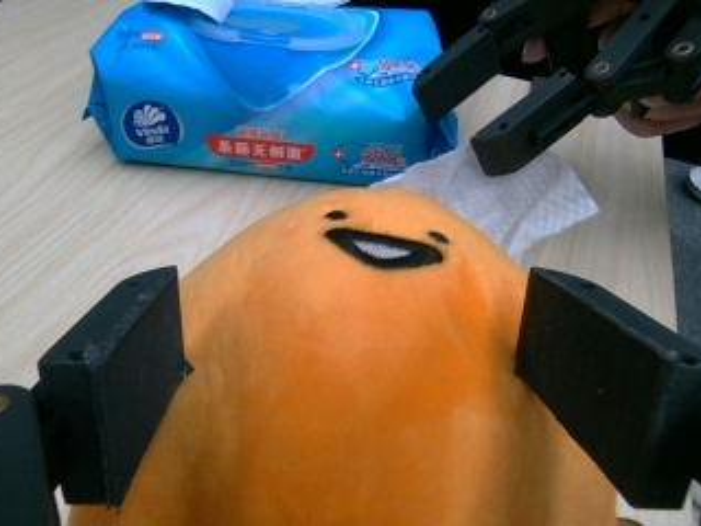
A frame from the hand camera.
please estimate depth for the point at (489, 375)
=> 93 mm
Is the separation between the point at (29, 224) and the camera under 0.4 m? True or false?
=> true
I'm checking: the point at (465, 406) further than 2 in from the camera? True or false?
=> true
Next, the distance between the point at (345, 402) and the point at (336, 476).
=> 12 mm
